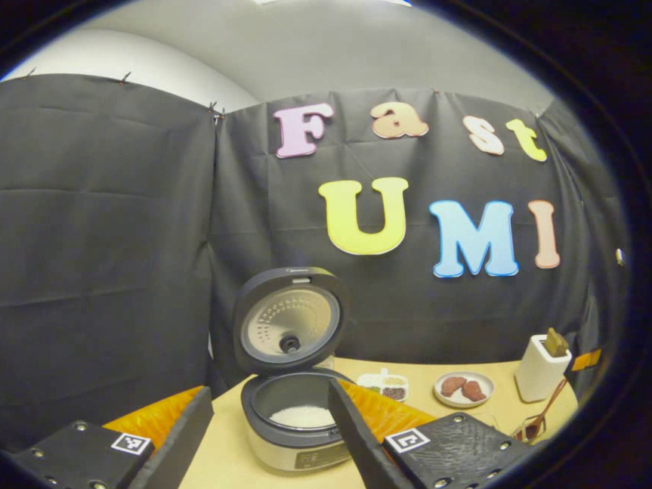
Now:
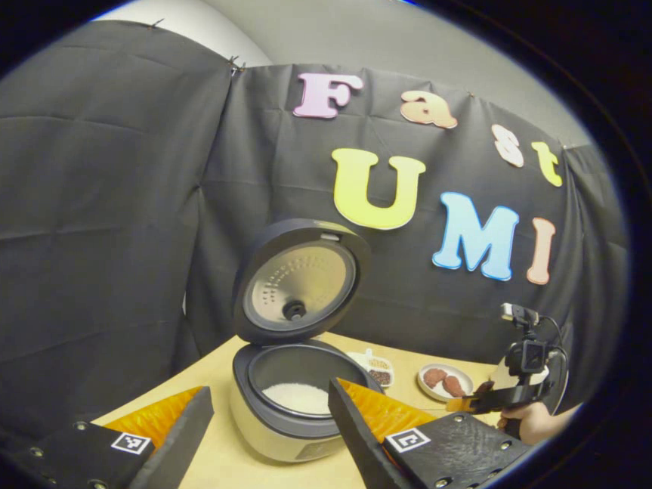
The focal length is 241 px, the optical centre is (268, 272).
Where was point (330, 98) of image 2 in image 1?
[306, 133]
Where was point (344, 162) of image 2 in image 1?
[331, 196]
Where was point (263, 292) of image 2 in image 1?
[257, 332]
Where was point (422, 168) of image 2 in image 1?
[405, 184]
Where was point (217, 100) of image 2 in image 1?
[207, 153]
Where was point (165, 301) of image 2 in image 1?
[192, 347]
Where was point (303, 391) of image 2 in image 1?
[308, 412]
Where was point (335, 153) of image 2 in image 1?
[321, 188]
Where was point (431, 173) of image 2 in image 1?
[415, 186]
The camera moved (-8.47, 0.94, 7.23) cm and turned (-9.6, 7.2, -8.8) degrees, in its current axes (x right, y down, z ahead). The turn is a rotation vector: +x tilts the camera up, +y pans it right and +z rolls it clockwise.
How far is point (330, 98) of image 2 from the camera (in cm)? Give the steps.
Same point in image 1: (306, 133)
Lens distortion: too large to triangulate
Depth by eye: about 75.6 cm
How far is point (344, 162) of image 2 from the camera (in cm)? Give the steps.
Same point in image 1: (331, 196)
Lens distortion: too large to triangulate
Depth by eye: about 79.9 cm
